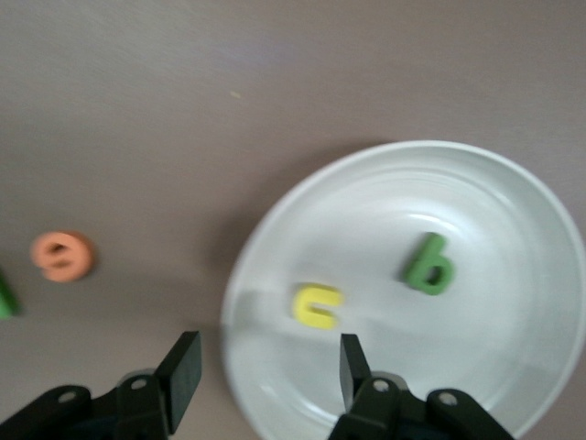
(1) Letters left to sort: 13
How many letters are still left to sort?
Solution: There are 13 letters left to sort.
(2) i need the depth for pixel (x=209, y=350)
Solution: Approx. 0.207 m
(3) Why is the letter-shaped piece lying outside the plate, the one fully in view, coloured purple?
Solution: It isn't purple; that piece is orange.
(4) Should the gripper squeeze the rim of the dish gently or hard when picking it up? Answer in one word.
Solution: Gently
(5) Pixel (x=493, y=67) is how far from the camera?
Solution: Approx. 0.188 m
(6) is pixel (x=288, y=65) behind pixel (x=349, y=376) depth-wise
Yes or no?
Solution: Yes
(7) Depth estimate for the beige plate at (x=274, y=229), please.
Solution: Approx. 0.174 m
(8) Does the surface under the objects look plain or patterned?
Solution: Plain, with no pattern
